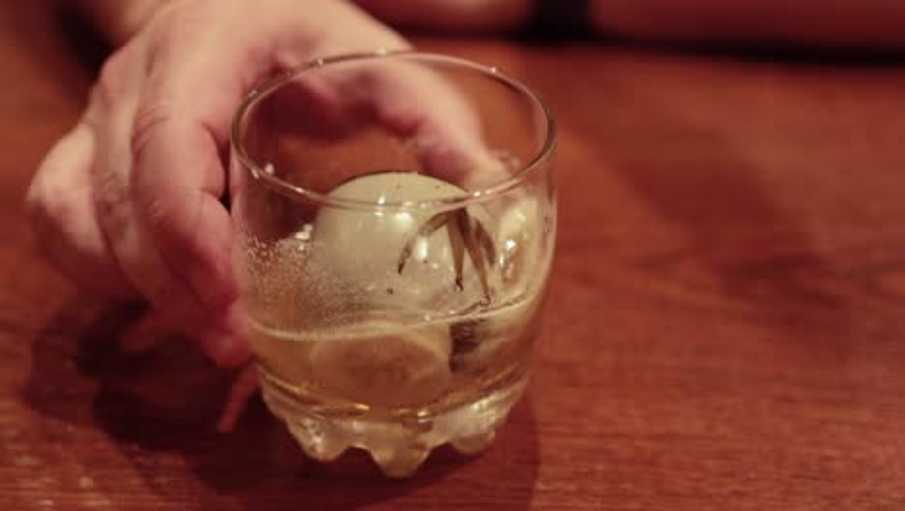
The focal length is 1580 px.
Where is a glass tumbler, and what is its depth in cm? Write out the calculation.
Location: (393, 250)
Edges: (389, 475), (393, 53)
Apparent size = sqrt((393 - 389)^2 + (475 - 53)^2) = 422 px
True size: about 10.5 cm
Distance from the camera = focal length * true size / apparent size = 1580 * 10.5 / 422 = 39.3 cm
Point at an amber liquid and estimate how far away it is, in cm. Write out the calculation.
Location: (397, 362)
Edges: (262, 374), (530, 351)
Apparent size = sqrt((530 - 262)^2 + (374 - 351)^2) = 269 px
True size: about 6.6 cm
Distance from the camera = focal length * true size / apparent size = 1580 * 6.6 / 269 = 38.8 cm
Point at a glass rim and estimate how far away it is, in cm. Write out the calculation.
Location: (381, 55)
Edges: (231, 132), (555, 136)
Apparent size = sqrt((555 - 231)^2 + (136 - 132)^2) = 324 px
True size: about 8.6 cm
Distance from the camera = focal length * true size / apparent size = 1580 * 8.6 / 324 = 41.9 cm
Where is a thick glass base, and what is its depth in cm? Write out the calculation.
Location: (393, 430)
Edges: (289, 428), (503, 420)
Apparent size = sqrt((503 - 289)^2 + (428 - 420)^2) = 214 px
True size: about 5.5 cm
Distance from the camera = focal length * true size / apparent size = 1580 * 5.5 / 214 = 40.6 cm
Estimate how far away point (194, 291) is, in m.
0.43
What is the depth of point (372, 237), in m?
0.38
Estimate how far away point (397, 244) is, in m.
0.38
